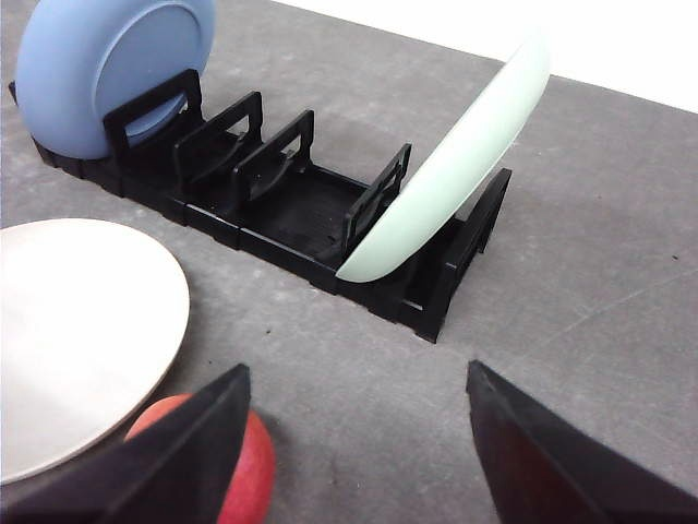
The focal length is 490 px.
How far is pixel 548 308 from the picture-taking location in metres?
0.380

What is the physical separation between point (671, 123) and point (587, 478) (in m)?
0.637

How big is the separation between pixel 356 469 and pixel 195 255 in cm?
21.0

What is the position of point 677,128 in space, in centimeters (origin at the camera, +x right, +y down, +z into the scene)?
(37.2, -15.4, 57.7)

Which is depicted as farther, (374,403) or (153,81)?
(153,81)

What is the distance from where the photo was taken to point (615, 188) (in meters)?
0.490

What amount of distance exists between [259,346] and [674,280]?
33.8 centimetres

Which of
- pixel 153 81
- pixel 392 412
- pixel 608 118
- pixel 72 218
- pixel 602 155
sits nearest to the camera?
pixel 392 412

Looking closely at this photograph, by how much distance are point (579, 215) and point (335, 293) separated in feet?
0.811

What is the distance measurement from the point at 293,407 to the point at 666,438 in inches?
9.30

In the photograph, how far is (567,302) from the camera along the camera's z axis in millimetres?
384

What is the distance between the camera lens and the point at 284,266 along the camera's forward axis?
388mm

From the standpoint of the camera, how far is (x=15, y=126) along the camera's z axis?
1.651ft

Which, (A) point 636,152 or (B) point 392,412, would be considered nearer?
(B) point 392,412

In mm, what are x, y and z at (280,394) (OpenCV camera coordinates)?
(-50, 86, 317)

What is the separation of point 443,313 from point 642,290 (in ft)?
0.604

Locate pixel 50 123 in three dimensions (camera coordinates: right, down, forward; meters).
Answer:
(-0.227, -0.101, 0.366)

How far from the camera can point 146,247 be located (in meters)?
0.368

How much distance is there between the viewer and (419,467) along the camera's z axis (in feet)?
0.954

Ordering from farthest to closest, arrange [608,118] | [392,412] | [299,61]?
[299,61] > [608,118] > [392,412]

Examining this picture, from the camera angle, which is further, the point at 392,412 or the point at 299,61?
the point at 299,61

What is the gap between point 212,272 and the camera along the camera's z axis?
0.385 meters

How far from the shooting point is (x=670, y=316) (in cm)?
38.1
